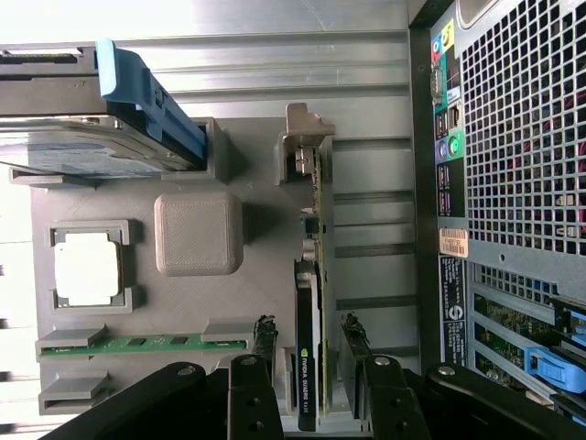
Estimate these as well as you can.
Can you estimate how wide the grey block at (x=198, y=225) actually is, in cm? I'd put it at 3.0 centimeters.
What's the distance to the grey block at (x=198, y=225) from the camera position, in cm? 12.2 centimeters or so.
